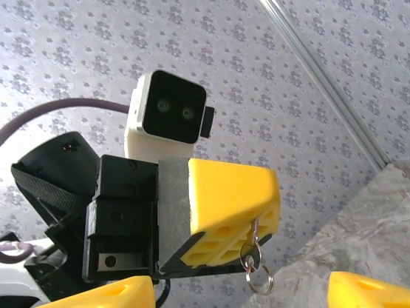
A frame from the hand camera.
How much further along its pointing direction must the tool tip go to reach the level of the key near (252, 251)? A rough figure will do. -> 4 centimetres
